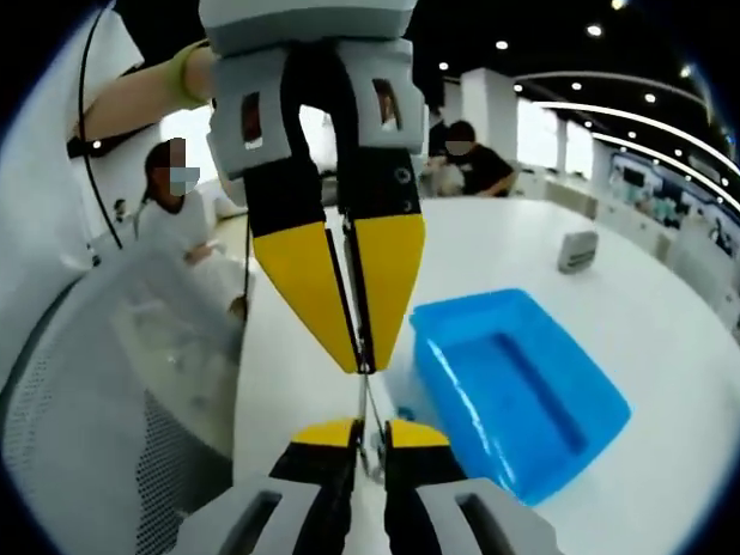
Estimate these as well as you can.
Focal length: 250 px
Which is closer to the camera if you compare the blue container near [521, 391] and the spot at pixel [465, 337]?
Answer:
the blue container near [521, 391]
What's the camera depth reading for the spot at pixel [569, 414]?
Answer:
13.4 centimetres
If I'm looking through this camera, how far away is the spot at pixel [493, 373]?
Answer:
19.3 centimetres
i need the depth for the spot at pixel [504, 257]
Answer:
40.0 centimetres
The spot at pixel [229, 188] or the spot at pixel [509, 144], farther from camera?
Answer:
the spot at pixel [509, 144]
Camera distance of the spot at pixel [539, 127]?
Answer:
344.4 centimetres
